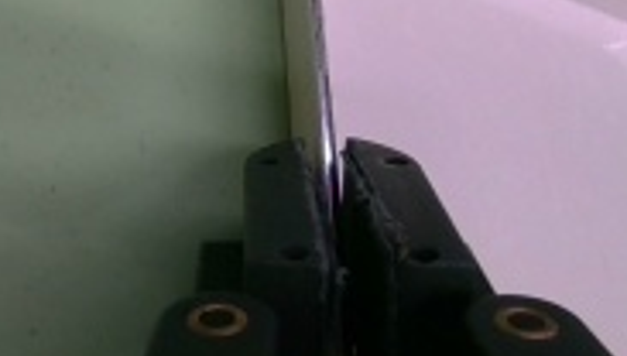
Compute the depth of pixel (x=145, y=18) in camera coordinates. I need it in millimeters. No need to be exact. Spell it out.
One hundred twenty-one millimetres.

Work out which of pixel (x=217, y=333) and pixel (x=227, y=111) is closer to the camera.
Pixel (x=217, y=333).

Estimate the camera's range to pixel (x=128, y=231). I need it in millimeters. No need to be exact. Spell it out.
One hundred six millimetres.

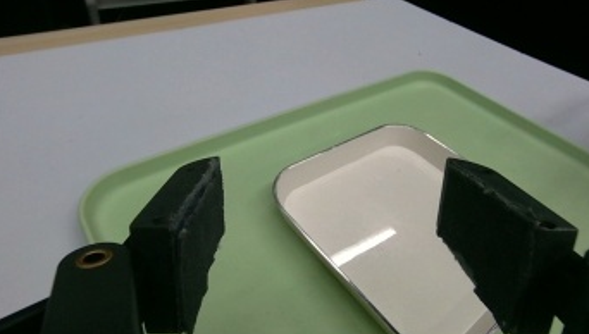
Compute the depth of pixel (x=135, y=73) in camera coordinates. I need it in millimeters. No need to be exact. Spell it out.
Three hundred eighty-one millimetres.

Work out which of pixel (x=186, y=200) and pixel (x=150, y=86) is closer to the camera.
Pixel (x=186, y=200).

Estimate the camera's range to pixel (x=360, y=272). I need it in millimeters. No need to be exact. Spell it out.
Two hundred twenty-nine millimetres.

